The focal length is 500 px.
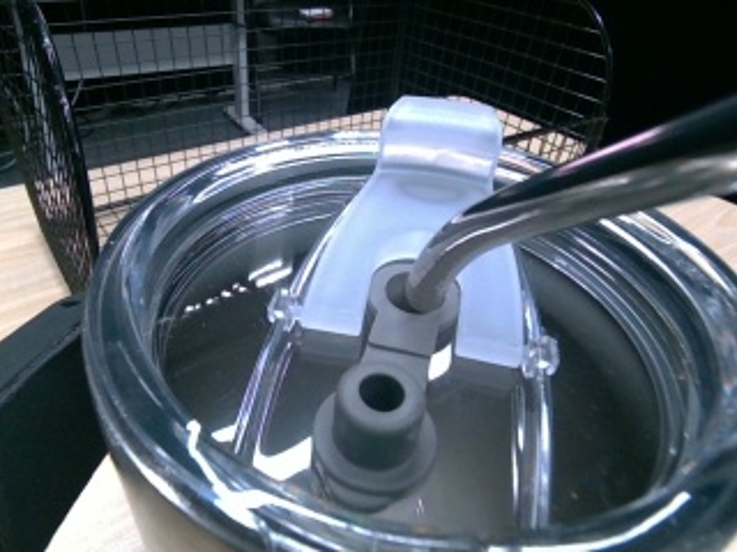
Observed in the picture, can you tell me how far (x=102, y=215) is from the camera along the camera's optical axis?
353mm

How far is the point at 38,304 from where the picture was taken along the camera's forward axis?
280 mm

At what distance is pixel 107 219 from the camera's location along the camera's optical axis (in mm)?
349

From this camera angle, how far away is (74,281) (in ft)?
0.89

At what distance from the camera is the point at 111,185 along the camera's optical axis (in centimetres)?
39.2

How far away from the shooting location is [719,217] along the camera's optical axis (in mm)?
466

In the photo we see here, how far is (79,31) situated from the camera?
1.66 meters

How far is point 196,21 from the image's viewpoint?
189.7cm

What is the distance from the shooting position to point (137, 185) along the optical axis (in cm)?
39.5

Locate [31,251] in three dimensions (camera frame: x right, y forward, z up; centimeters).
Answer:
(-22.6, 31.8, 1.6)
